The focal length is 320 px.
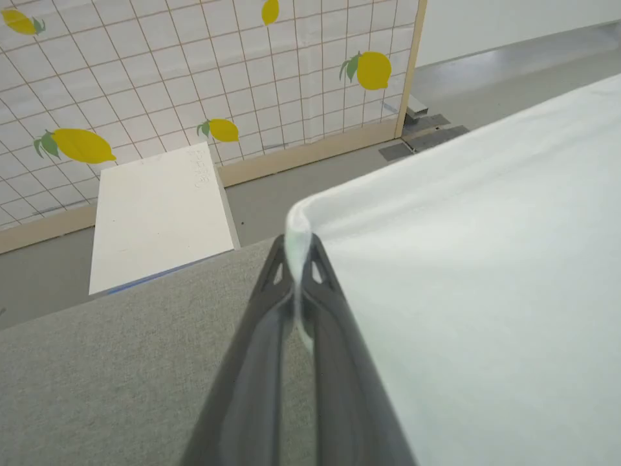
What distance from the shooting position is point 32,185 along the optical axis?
55.6 centimetres

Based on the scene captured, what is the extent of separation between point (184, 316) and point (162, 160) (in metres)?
0.507

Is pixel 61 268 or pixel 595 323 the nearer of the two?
pixel 595 323

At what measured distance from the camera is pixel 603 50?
1049 mm

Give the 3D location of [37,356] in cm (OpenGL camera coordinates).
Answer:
(-16.8, -7.7, -17.9)

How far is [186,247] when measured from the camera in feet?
1.576

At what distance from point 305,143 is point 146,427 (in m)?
0.660

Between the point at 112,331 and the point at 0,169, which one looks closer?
the point at 112,331

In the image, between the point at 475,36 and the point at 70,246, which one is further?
the point at 475,36

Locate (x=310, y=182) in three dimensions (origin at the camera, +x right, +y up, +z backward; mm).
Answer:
(-1, 121, -748)

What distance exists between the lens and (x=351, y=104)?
69.4cm

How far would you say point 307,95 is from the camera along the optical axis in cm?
63.9

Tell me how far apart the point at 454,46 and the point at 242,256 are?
3.152ft

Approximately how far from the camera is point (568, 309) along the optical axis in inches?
7.06

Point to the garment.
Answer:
(488, 272)

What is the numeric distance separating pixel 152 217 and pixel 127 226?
44 millimetres

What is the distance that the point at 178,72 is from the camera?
510mm

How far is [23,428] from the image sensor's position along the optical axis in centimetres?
15.2
